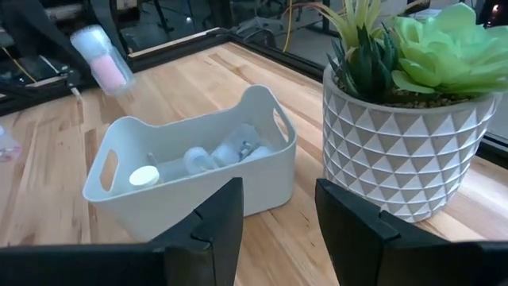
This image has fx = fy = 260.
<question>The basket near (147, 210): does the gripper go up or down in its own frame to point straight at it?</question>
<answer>down</answer>
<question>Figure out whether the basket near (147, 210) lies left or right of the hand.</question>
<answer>left</answer>
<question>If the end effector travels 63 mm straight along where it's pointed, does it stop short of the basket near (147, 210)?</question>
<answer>Yep.</answer>
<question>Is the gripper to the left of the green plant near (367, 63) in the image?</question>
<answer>Yep.</answer>
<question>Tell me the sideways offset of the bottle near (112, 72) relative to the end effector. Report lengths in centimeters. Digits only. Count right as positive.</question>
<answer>-15.1</answer>
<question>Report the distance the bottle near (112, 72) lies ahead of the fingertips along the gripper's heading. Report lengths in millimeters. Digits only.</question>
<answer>158</answer>
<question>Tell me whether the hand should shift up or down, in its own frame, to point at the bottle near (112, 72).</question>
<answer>up</answer>
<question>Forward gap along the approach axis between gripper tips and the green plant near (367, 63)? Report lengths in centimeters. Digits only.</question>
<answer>9.3</answer>
